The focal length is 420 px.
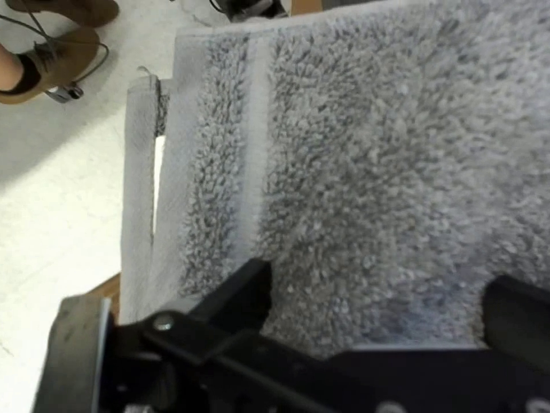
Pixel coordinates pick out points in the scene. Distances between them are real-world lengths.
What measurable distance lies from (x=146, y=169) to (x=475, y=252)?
132mm

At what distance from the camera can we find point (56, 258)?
1.037m

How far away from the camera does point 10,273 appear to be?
3.500 feet

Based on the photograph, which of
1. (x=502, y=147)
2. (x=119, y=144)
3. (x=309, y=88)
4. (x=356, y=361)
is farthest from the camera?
(x=119, y=144)

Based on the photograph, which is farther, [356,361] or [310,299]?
[310,299]

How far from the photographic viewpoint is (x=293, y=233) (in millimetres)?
148

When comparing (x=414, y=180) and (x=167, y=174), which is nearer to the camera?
(x=414, y=180)

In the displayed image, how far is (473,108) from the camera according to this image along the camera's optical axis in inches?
5.15

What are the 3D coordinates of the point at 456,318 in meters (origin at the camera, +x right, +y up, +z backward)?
(0.057, -0.035, -0.130)

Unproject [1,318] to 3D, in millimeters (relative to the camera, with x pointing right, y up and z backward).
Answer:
(-659, -270, -1053)

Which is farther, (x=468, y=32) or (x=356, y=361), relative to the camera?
(x=468, y=32)

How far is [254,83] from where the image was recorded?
161 mm

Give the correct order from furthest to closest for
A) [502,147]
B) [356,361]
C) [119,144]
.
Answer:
[119,144], [502,147], [356,361]

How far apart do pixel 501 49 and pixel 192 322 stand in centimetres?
12.6

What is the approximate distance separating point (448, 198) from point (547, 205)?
29 mm

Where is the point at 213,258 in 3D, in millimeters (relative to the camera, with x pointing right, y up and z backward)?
(-22, -19, -154)

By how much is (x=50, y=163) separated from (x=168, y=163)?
106.6 centimetres

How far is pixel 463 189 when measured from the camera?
13.0 cm

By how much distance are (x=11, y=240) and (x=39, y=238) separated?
0.275 feet

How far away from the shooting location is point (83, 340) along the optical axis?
94 millimetres

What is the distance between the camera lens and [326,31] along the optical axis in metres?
0.156

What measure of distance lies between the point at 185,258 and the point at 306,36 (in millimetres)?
95

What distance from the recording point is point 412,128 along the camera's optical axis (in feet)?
0.448
